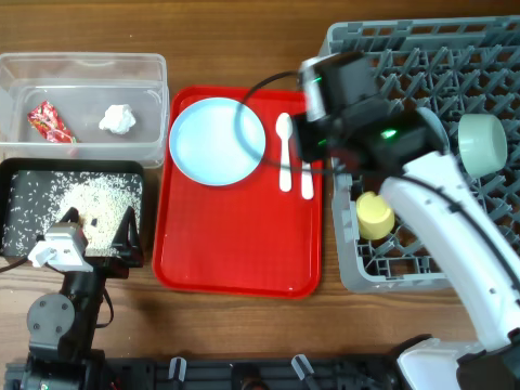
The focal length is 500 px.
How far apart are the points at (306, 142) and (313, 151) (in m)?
0.016
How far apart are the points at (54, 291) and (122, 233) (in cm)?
13.0
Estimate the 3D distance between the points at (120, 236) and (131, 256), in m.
0.031
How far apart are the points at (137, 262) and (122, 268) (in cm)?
2.2
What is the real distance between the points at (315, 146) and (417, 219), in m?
0.206
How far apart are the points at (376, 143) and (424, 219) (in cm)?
8.5
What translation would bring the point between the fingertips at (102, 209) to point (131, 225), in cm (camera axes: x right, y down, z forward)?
4.8, 2.4, -1.8
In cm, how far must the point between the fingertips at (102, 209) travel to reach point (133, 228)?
6.1
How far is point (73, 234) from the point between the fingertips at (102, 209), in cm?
6.3
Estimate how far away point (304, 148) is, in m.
0.659
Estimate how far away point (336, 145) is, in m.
0.536
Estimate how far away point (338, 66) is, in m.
0.517
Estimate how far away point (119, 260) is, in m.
0.720
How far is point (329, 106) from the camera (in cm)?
55.2
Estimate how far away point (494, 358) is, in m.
0.397
